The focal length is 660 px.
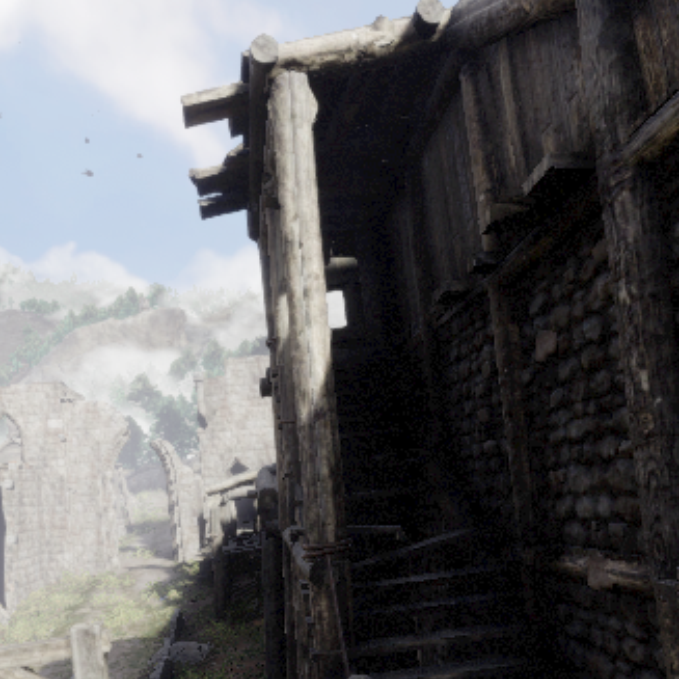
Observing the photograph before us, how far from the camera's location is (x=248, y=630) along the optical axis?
21680 millimetres

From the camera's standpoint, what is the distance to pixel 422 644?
612cm

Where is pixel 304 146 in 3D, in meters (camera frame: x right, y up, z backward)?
(-0.39, 2.01, -7.38)

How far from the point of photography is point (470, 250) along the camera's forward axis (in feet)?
26.6

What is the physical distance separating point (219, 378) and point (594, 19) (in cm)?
3934

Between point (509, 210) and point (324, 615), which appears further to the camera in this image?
point (324, 615)

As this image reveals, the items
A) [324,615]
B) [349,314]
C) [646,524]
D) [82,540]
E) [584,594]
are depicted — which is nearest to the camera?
[646,524]

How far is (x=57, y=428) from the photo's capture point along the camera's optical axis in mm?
35013

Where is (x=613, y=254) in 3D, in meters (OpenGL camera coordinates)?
(1.90, 0.57, -4.80)

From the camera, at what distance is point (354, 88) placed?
8.55 m

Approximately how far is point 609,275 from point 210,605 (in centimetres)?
2483

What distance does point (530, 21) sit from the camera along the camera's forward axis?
6283 millimetres

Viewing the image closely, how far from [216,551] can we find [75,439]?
590 inches

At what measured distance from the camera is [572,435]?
5.76 metres

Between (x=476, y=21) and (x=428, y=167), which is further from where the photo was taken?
(x=428, y=167)

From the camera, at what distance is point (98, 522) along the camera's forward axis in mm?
34573

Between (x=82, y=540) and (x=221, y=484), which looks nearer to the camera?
(x=221, y=484)

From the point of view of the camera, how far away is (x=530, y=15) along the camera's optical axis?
20.2 ft

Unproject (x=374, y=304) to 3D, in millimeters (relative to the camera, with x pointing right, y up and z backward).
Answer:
(604, 571, -11871)

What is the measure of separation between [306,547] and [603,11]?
501 cm

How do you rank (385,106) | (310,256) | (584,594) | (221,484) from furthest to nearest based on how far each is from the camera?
(221,484)
(385,106)
(310,256)
(584,594)

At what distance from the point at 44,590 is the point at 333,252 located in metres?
26.4

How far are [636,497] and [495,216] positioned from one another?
8.22ft
